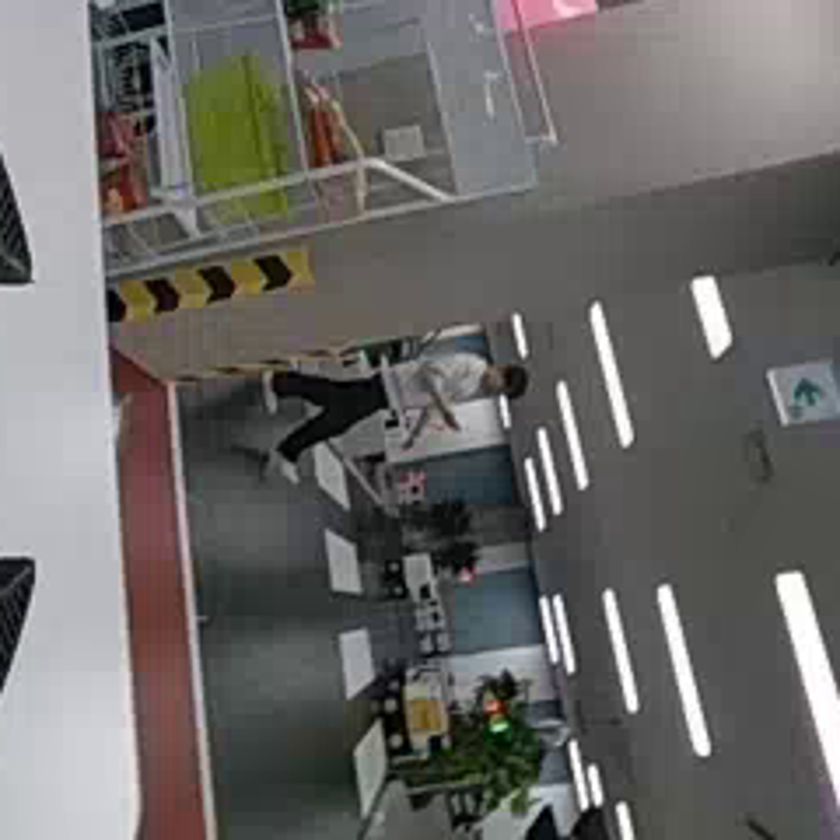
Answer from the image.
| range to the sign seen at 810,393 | 290.7 centimetres. |
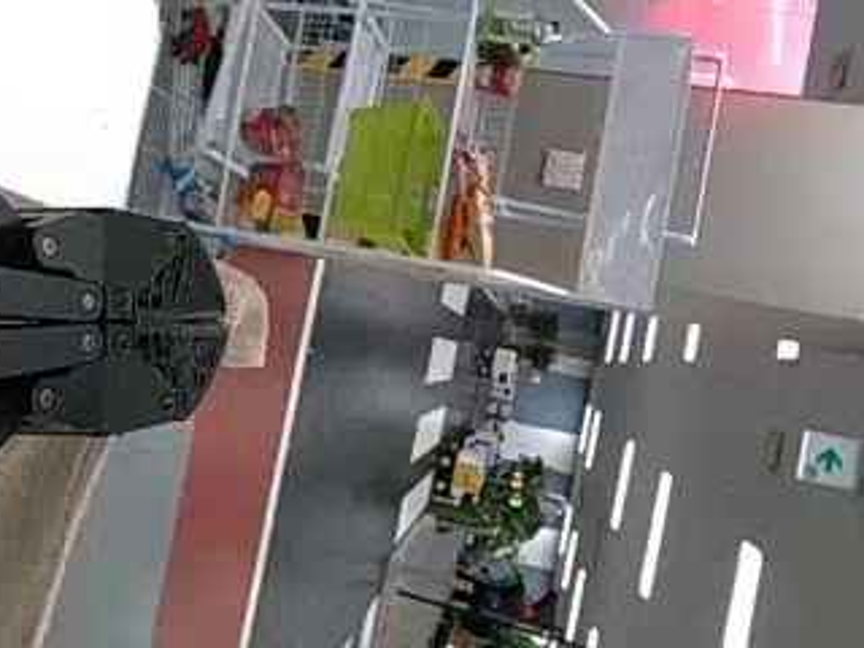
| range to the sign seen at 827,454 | 258.7 centimetres. |
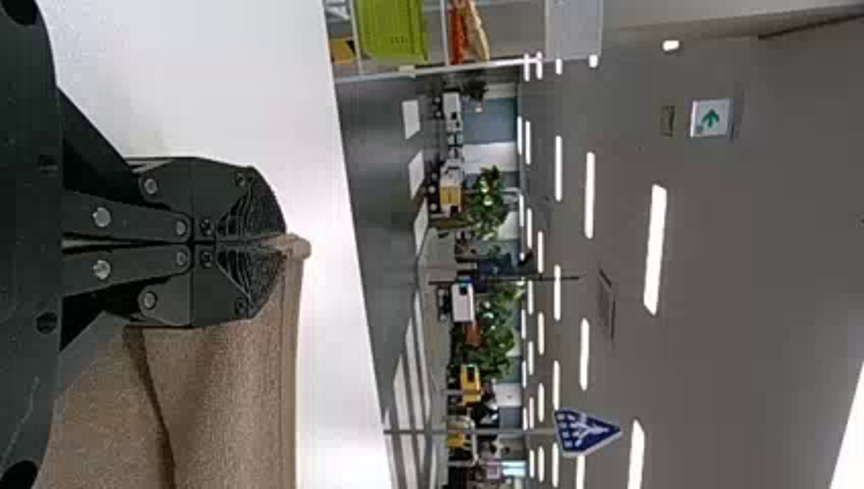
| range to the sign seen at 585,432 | 340.4 centimetres. |
